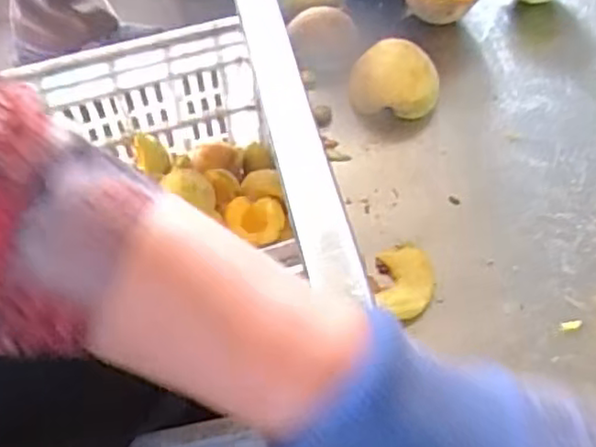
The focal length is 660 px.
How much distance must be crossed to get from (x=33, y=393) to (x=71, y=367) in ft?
0.084

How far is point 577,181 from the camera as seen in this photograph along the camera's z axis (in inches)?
16.58

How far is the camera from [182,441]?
0.449 metres

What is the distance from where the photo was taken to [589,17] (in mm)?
544

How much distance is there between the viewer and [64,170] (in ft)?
0.702

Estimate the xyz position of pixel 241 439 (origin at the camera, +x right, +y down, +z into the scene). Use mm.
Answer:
(-39, 150, 457)

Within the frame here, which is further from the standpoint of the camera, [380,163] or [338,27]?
[338,27]

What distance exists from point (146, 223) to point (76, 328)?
0.134ft

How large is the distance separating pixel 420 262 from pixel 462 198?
6.2 cm

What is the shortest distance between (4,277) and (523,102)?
0.383 m

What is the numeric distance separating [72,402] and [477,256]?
10.04 inches

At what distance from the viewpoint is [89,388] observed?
0.396 m

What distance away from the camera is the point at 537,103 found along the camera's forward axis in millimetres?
473

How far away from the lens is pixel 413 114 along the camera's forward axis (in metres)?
0.457

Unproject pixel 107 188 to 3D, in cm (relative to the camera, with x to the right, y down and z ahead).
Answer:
(-6.1, -1.1, 21.5)

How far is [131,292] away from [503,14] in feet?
1.495

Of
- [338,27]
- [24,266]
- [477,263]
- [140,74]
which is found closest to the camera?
[24,266]

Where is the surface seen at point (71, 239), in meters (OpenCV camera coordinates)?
(-0.070, 0.005, 0.205)

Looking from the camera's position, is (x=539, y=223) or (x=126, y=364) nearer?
(x=126, y=364)

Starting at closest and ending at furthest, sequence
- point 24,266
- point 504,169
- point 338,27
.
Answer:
point 24,266 → point 504,169 → point 338,27

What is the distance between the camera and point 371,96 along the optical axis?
0.461 meters

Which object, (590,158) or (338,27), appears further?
(338,27)

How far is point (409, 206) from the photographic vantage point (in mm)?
410
